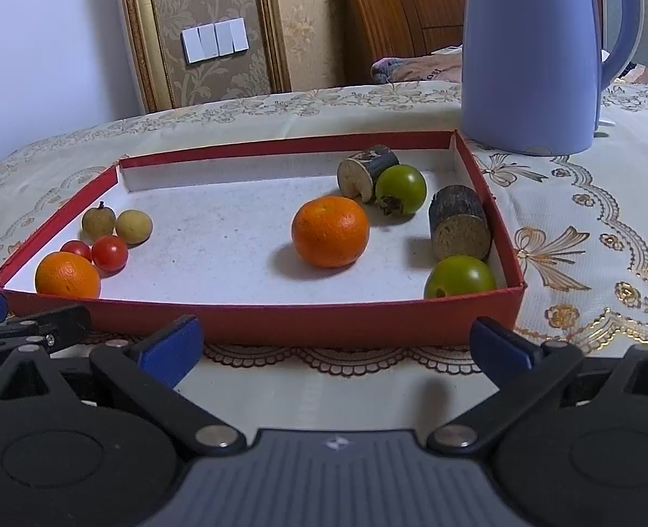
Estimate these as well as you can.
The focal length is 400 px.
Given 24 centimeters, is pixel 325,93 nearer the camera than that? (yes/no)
No.
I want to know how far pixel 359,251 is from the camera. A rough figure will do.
23 centimeters.
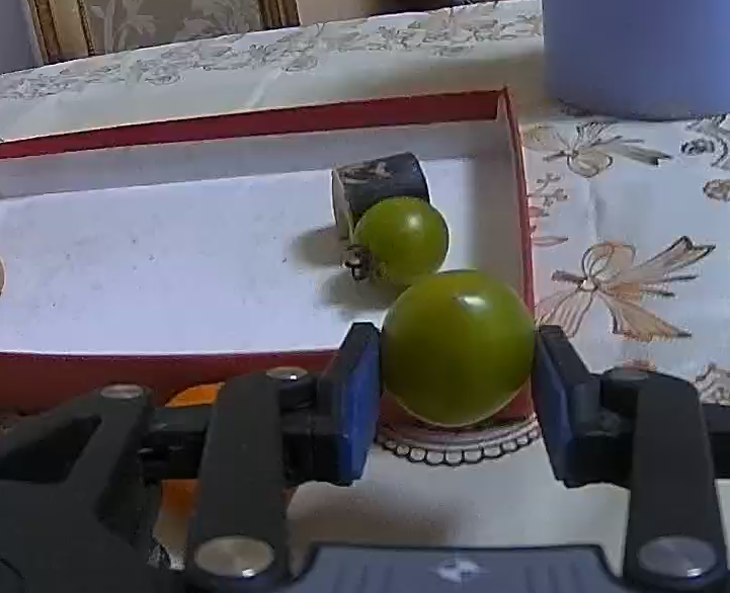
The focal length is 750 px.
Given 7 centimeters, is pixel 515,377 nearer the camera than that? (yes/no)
No.
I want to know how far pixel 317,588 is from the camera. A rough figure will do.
6 centimeters.
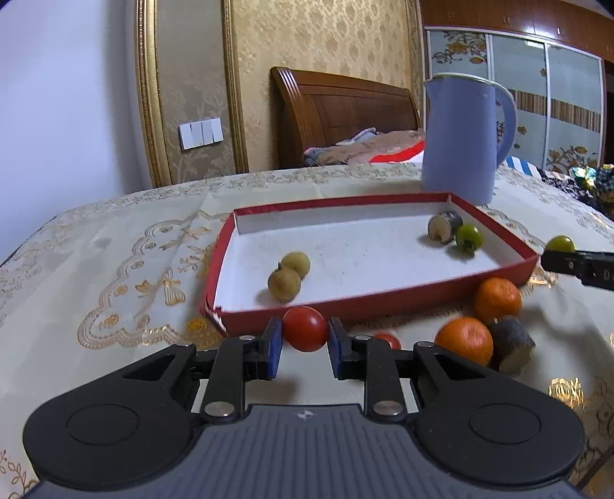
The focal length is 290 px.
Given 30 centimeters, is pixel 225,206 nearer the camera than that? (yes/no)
No.
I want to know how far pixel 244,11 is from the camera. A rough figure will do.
87 centimeters.
